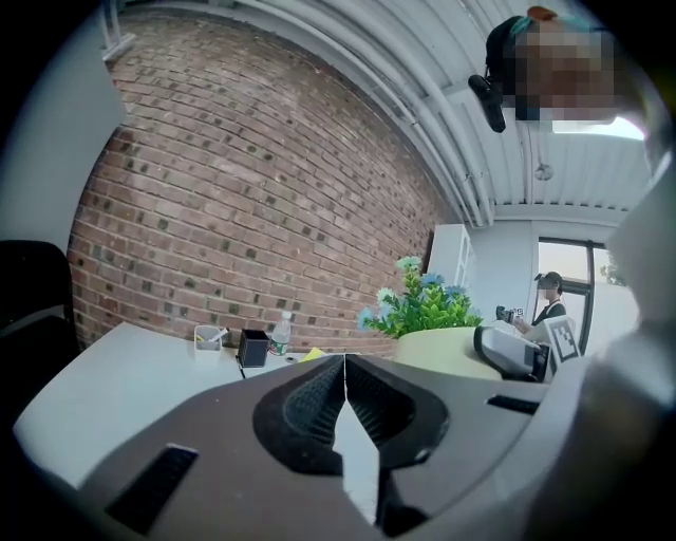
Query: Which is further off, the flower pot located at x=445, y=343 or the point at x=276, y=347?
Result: The point at x=276, y=347
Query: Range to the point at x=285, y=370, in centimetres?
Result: 7.9 cm
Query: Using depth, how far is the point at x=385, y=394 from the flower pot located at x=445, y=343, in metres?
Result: 0.095 m
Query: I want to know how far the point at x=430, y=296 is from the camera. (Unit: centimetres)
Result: 17.8 cm
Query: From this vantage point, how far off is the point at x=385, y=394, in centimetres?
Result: 6.4 cm
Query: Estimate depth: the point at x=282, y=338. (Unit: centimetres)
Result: 67.6 cm
